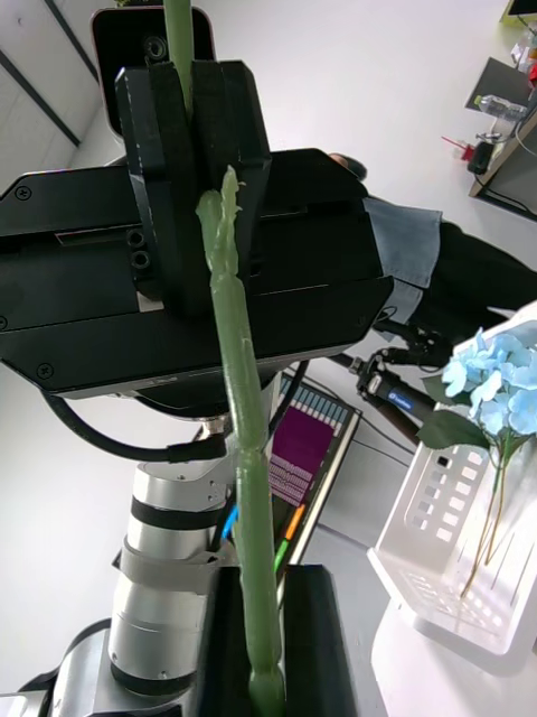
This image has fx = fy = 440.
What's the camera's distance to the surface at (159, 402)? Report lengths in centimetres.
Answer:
17.0cm
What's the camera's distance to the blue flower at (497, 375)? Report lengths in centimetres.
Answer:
49.2cm
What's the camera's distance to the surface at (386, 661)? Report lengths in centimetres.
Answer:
73.2cm
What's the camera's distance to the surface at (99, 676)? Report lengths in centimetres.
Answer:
30.0cm
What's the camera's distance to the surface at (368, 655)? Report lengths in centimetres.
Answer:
210.5cm
